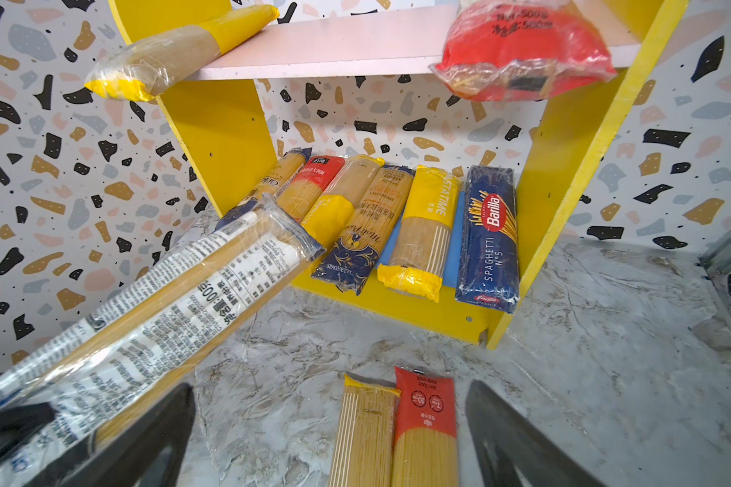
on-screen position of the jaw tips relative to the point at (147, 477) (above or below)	above
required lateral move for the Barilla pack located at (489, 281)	right
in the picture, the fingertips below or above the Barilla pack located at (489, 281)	below
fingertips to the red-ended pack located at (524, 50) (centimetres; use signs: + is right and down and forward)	[+9.9, -10.5, +10.1]
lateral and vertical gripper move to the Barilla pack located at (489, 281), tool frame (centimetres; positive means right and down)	[+19.3, +10.4]
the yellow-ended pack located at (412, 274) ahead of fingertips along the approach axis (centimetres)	24.0
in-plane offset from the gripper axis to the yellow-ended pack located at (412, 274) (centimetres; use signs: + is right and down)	[+11.0, +11.4]
